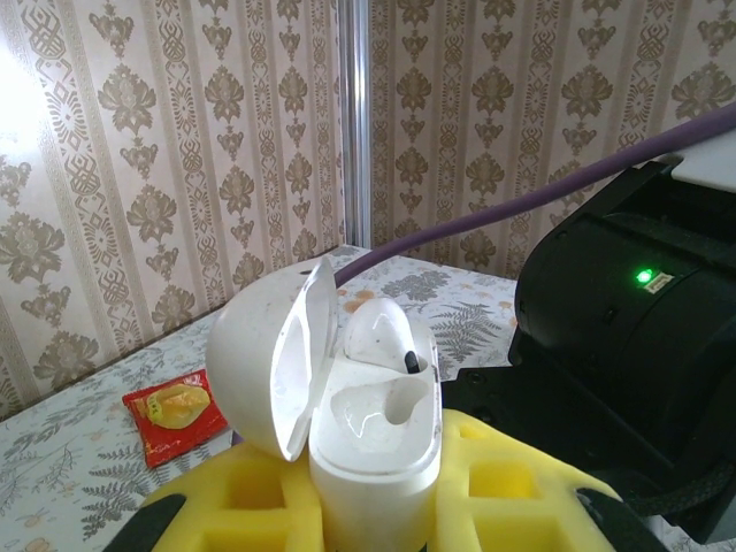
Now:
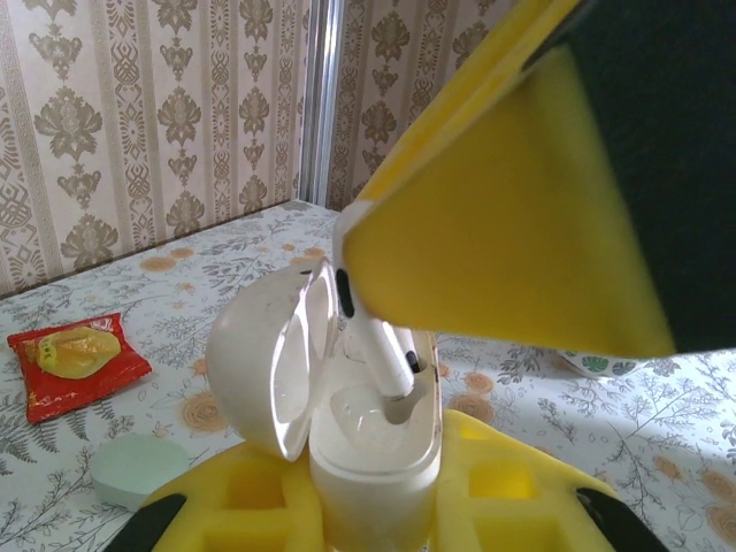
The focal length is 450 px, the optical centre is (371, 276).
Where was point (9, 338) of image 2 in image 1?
[124, 398]
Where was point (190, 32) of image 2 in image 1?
[240, 119]
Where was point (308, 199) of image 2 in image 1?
[355, 243]
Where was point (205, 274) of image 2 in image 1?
hidden
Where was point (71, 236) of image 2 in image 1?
[159, 305]
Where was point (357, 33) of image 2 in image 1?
[383, 90]
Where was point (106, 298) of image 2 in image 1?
[192, 356]
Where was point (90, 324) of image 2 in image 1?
[183, 381]
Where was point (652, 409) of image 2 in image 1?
hidden
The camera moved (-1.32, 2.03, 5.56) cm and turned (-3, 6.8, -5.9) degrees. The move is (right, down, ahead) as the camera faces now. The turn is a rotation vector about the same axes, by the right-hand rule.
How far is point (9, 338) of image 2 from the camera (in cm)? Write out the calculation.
In image 1: (124, 398)
Lens distortion: small
Corrected for the turn = (124, 398) rotated by (3, -6.8, 5.9) degrees = (42, 351)
Disparity in x = 42 - 9 = 33 px
Pixels from centre = 42 - 371 = -329 px
Depth = (focal length * move right - pixels from centre * move ahead) / disparity = (450 * (-1.32) - (-329) * 5.56) / 33 = (-594 - (-1829.24)) / 33 = 1235.24 / 33 = 37.4 cm
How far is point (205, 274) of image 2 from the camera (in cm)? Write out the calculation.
In image 1: hidden, so can't triangulate
Depth ≈ 54.4 cm
